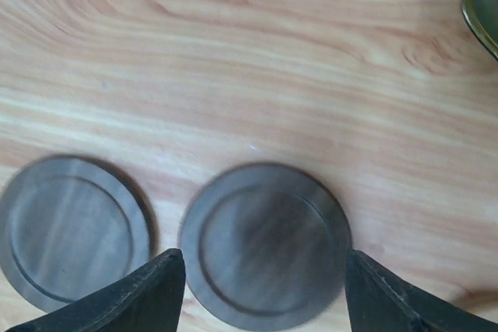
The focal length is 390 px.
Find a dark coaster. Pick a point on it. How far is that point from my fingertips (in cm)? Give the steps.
Where the fingertips would meet: at (249, 259), depth ≈ 14.9 cm
Dark coaster: at (264, 236), depth ≈ 20.1 cm
Forward = object depth - fingertip depth = 20.1 - 14.9 = 5.2 cm
Right of the fingertips ≈ 0.6 cm
Down from the fingertips ≈ -0.5 cm
Distance = √(forward² + right² + down²) = √(5.2² + 0.6² + (-0.5)²) = 5.3 cm
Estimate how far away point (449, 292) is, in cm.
20.1
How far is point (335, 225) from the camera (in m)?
0.198
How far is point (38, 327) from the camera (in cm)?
7.5
